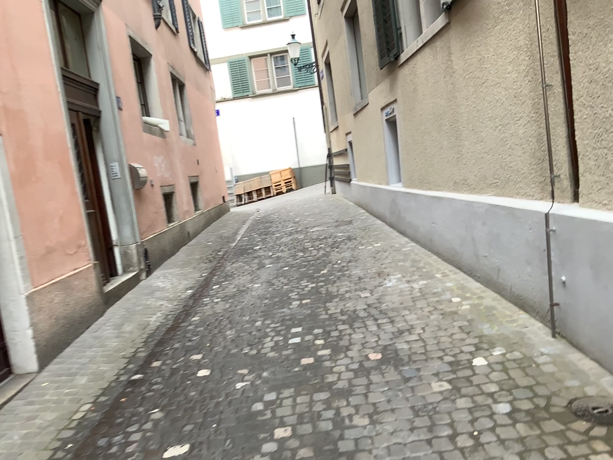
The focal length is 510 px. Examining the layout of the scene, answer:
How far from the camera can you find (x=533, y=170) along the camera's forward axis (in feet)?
11.2

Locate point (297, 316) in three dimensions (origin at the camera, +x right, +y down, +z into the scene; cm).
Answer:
(-4, 73, 435)

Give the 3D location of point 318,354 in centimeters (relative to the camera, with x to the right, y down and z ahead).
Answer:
(12, 85, 350)

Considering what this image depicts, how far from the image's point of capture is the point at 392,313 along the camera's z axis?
13.2 ft

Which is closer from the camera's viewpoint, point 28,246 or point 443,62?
point 28,246

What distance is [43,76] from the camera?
4.37 metres

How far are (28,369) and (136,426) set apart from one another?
130cm

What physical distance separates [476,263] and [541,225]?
4.60 feet

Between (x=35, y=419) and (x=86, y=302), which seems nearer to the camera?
(x=35, y=419)

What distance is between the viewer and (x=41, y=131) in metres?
4.30

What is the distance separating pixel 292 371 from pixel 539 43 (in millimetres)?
2557

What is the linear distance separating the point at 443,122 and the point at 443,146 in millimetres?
245

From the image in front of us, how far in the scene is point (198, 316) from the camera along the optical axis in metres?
4.76

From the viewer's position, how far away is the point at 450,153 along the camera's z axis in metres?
4.88

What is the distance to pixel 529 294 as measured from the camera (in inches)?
145

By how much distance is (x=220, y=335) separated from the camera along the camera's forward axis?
4.19 m

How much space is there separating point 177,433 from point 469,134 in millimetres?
3314

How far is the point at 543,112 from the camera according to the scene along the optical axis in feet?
10.4

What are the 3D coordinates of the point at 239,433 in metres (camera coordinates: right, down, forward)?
(-0.32, 1.07, 2.67)

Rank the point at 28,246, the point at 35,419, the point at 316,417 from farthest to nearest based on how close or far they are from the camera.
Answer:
the point at 28,246, the point at 35,419, the point at 316,417

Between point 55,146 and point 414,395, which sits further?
point 55,146

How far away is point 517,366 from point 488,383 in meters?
0.25

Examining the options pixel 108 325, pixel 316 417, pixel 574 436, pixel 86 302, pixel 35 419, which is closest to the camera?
pixel 574 436
